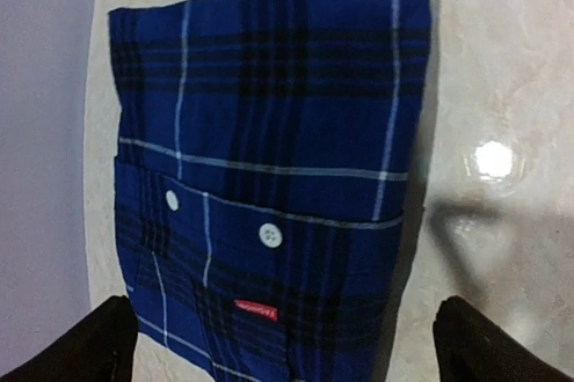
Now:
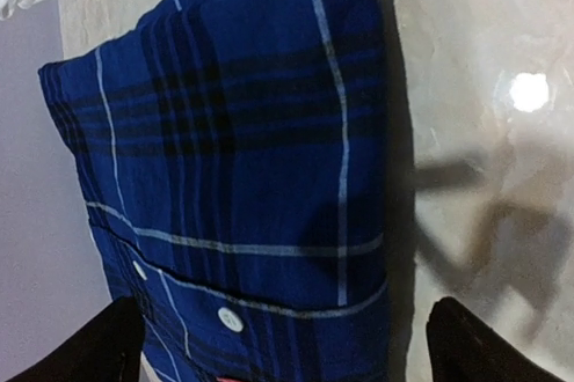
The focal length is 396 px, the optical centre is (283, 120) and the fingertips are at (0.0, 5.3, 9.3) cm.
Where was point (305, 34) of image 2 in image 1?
[381, 20]
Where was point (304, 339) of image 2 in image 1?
[339, 249]
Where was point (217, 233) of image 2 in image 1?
[276, 158]
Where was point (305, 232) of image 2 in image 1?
[357, 158]
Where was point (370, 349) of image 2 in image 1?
[385, 269]
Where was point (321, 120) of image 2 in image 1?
[379, 82]
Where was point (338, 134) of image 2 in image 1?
[389, 93]
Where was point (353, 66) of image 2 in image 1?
[410, 49]
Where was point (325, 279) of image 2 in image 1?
[366, 197]
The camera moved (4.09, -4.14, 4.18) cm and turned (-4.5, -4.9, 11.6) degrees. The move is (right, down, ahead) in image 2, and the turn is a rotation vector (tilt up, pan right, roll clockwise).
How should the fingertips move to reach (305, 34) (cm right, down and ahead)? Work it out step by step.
Match in image 1: (381, 20)
Lens distortion: small
Without the rotation = (381, 20) rotated by (4.5, 4.9, -11.6) degrees = (394, -39)
Parallax in x = 394 - 305 = 89 px
Pixels from centre = 394 - 283 = 111 px
Depth = (focal length * move right - pixels from centre * move ahead) / parallax = (396 * 4.09 - 111 * 4.18) / 89 = (1619.64 - 463.98) / 89 = 1155.66 / 89 = 13.0 cm
Right of the camera = (x - centre x) * depth / focal length = (305 - 283) * 13.0 / 396 = 0.7 cm
Down from the camera = (y - centre y) * depth / focal length = (34 - 120) * 13.0 / 396 = -2.8 cm
From the fingertips = (right, down, depth) - fingertips = (0.7, -2.8, 13.0) - (0.0, 5.3, 9.3) = (0.7, -8.1, 3.7) cm
Between the fingers? no
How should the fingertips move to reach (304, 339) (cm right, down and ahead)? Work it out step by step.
Match in image 1: (339, 249)
Lens distortion: too large to triangulate
Estimated depth ~ 12.5 cm
Right of the camera ~ 0.7 cm
Down from the camera ~ 7.8 cm
From the fingertips = (right, down, depth) - fingertips = (0.7, 7.8, 12.5) - (0.0, 5.3, 9.3) = (0.7, 2.5, 3.2) cm
Between the fingers? no
